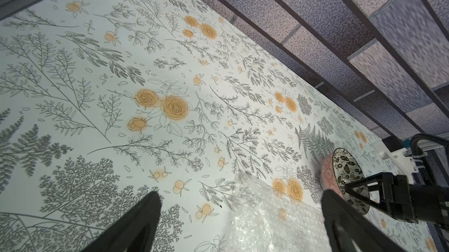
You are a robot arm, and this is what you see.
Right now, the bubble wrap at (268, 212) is 210 mm from the gripper tips.
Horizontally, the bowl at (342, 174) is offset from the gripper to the right.
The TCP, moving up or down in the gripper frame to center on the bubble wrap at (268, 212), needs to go 178 mm down.
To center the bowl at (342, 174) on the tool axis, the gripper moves 239 mm right and 221 mm down.
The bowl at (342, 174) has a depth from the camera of 382 mm.
